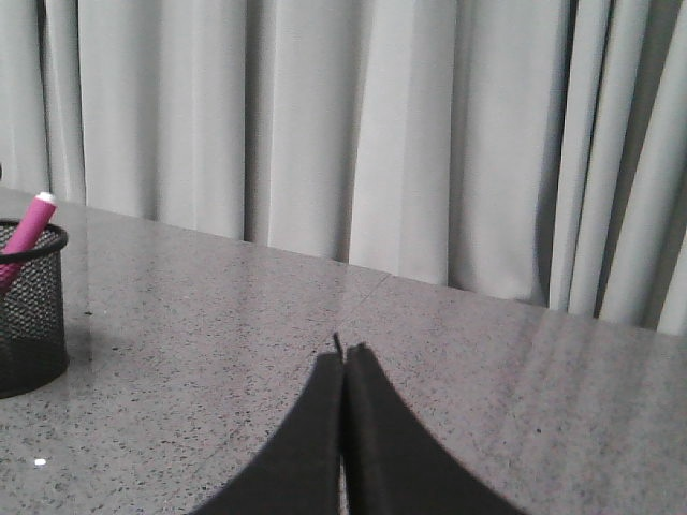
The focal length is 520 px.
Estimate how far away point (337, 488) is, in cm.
6.6
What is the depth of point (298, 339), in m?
0.458
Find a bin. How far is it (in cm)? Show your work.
Pixel: (38, 328)
Edge pixels: (34, 246), (34, 388)
Apparent size = 388 - 246 = 142 px
Physical size: about 9.9 cm
Distance from the camera = focal length * physical size / apparent size = 520 * 9.9 / 142 = 36.3 cm
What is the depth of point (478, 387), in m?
0.410
